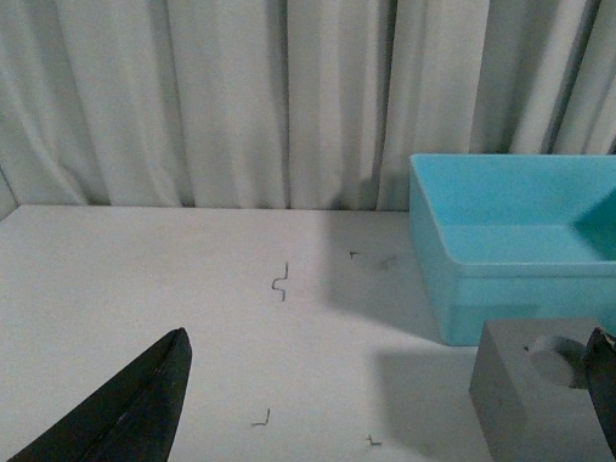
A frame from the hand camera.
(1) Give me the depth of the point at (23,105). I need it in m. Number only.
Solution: 0.607
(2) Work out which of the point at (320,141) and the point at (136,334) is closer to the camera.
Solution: point at (136,334)
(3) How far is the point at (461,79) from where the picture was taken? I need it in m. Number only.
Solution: 0.558
